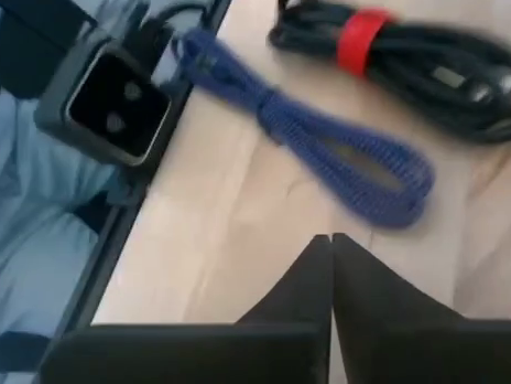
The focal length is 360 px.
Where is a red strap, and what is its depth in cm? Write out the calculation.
Position in the image: (362, 25)
Endpoints: (344, 68), (374, 9)
Apparent size = √((374 - 344)² + (68 - 9)²) = 66 px
Physical size ≈ 2.5 cm
Distance from the camera = focal length · physical size / apparent size = 360 · 2.5 / 66 = 13.6 cm
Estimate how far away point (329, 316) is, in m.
0.062
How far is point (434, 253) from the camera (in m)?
0.118
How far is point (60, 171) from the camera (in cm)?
63.0
